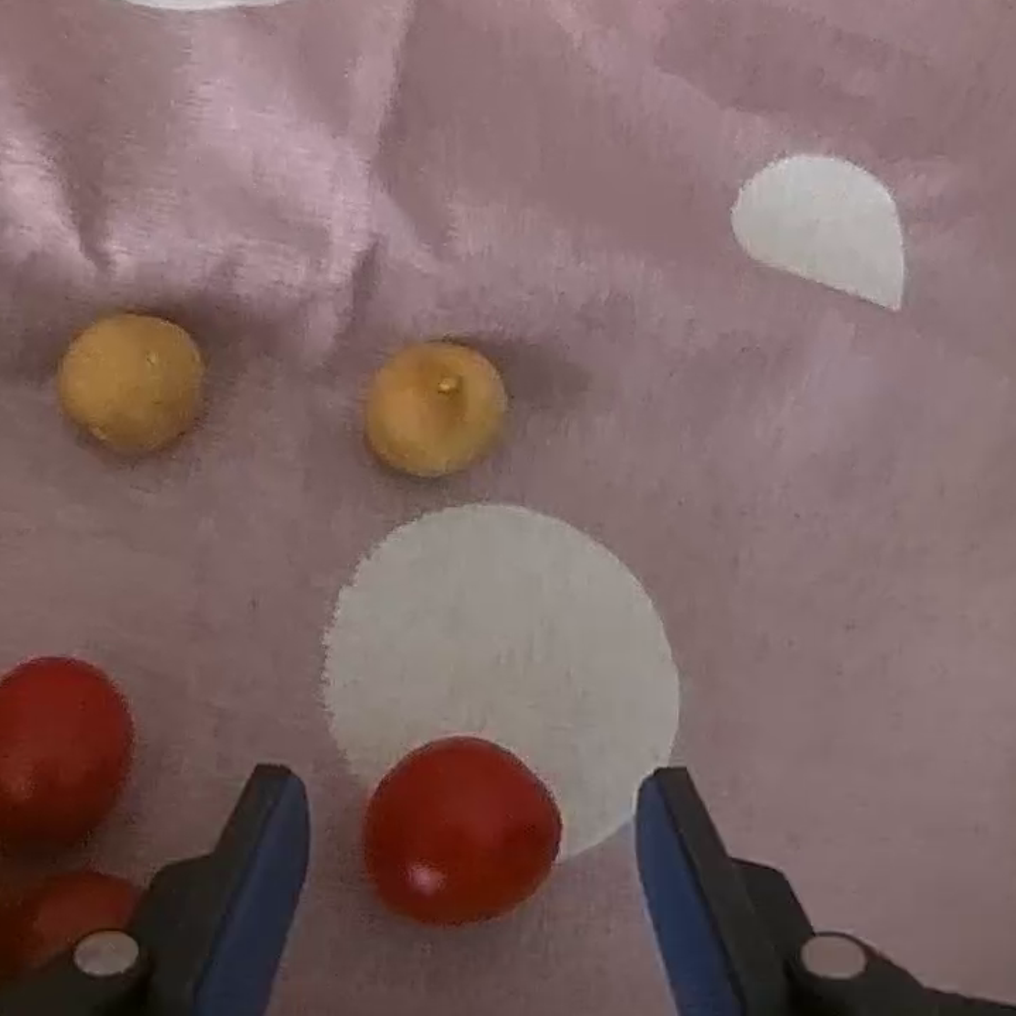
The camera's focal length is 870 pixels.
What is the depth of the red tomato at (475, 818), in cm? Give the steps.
Real size ≈ 3.0 cm
Edge pixels: (386, 908), (528, 766)
Size in pixels = √((528 - 386)² + (908 - 766)²) = 201 px
Distance from the camera = focal length · real size / size in pixels = 870 · 3.0 / 201 = 13.0 cm
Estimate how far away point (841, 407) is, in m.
0.19
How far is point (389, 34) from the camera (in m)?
0.16
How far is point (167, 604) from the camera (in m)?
0.14
